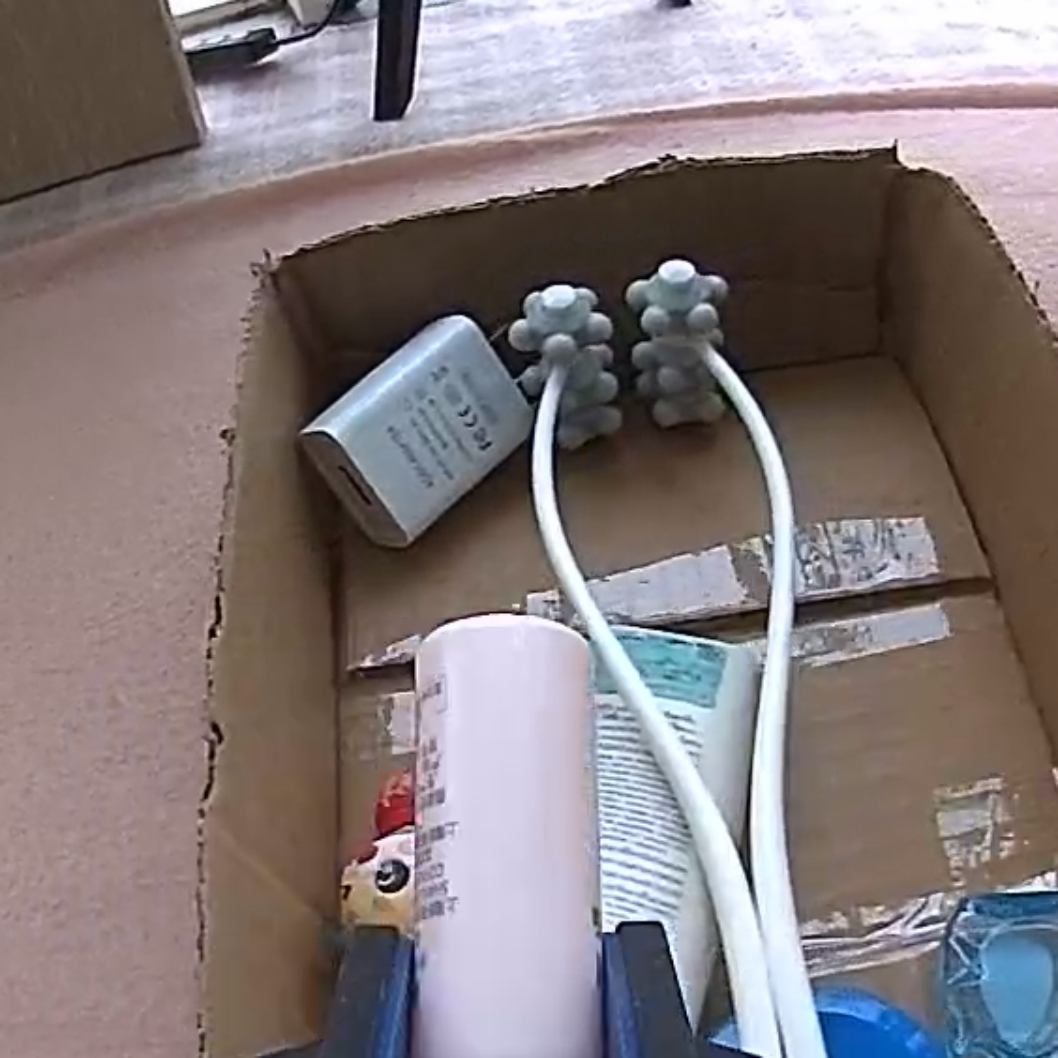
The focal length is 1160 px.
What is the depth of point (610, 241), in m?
0.271
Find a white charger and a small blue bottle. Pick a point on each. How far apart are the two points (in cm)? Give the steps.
White charger: pixel (415, 449), depth ~ 26.5 cm
Small blue bottle: pixel (1025, 1002), depth ~ 18.6 cm
Offset in the image plane ~ 15.8 cm
Depth offset = 26.5 - 18.6 = 7.9 cm
Total distance = sqrt(offset in the image plane**2 + depth offset**2) = sqrt(15.8**2 + 7.9**2) = 17.7 cm
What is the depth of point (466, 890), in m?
0.114
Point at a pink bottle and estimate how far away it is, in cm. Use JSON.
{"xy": [503, 861], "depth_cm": 11.4}
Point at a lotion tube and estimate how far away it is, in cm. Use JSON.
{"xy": [638, 835], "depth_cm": 20.4}
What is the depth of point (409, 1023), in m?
0.110
